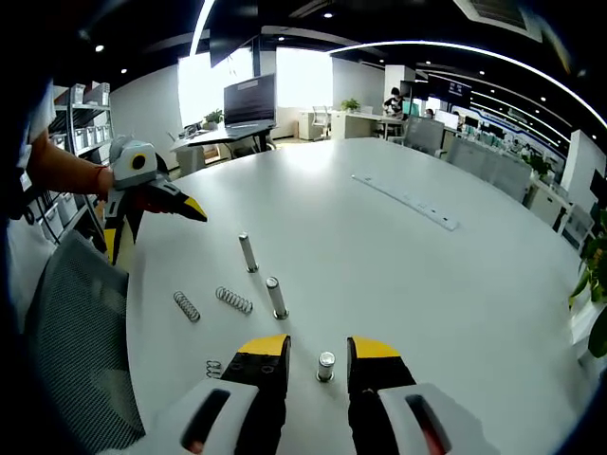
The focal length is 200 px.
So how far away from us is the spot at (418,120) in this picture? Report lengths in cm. about 188.3 cm
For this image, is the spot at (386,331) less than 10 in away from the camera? yes
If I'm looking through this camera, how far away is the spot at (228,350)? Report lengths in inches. about 6.9 in
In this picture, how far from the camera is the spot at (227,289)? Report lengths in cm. about 22.7 cm
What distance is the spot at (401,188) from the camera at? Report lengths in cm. about 46.9 cm
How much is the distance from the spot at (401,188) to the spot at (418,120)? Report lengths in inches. about 87.1 in
